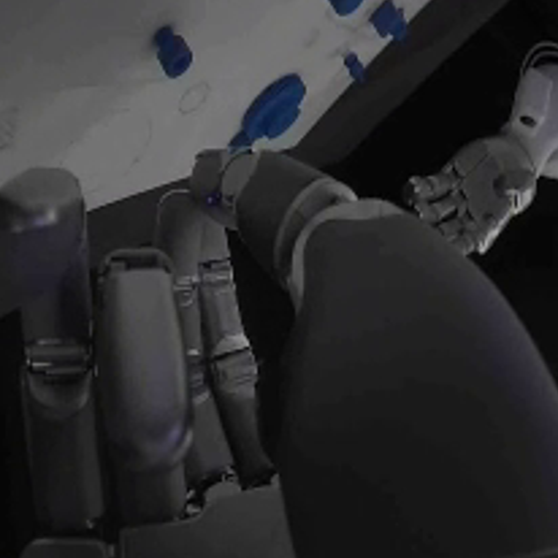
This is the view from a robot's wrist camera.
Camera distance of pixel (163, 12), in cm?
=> 12.3 cm.
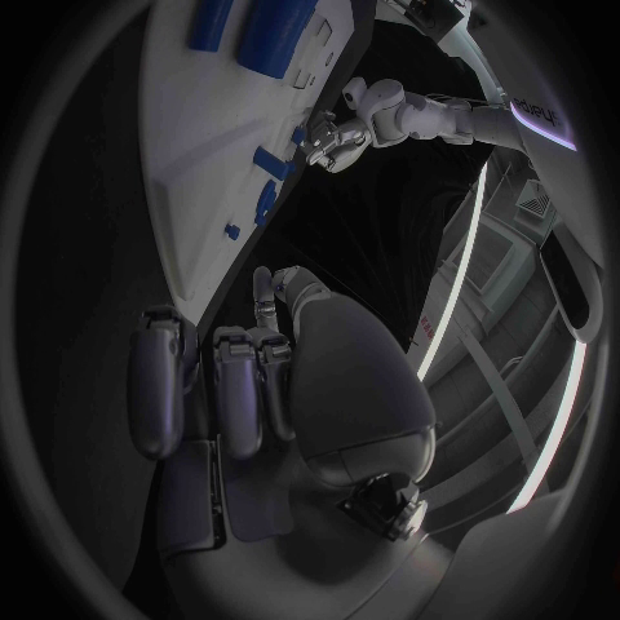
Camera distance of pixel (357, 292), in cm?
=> 100.0 cm.
